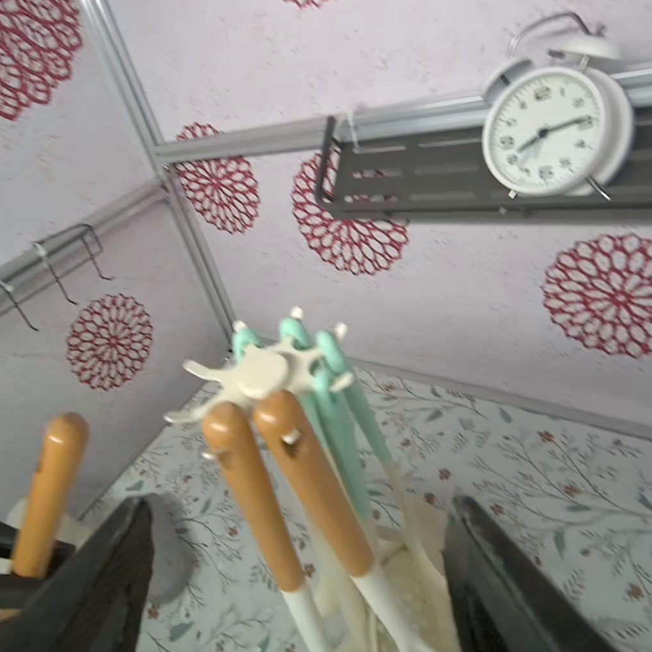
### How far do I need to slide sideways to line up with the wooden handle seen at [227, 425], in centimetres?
3.3 left

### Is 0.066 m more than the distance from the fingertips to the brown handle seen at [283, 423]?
No

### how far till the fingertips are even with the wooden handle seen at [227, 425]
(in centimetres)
8.2

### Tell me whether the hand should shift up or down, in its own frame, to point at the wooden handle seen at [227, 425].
down

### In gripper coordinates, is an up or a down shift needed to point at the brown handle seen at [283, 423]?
down

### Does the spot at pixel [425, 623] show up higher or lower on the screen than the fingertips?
Lower

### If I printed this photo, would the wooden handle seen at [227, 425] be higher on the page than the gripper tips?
Yes

